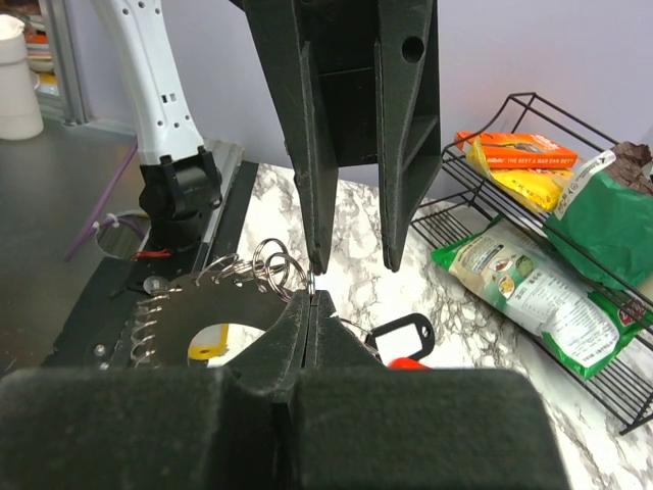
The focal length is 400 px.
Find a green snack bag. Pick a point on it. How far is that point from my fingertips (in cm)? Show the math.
Where the fingertips would meet: at (312, 300), depth ≈ 14.9 cm
Green snack bag: at (500, 264), depth ≈ 57.5 cm
Forward = object depth - fingertip depth = 57.5 - 14.9 = 42.6 cm
Right of the fingertips ≈ 25.3 cm
Down from the fingertips ≈ 0.6 cm
Distance = sqrt(forward^2 + right^2 + down^2) = sqrt(42.6^2 + 25.3^2 + 0.6^2) = 49.6 cm
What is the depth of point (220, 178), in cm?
50.7
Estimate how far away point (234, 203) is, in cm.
66.8
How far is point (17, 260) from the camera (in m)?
0.49
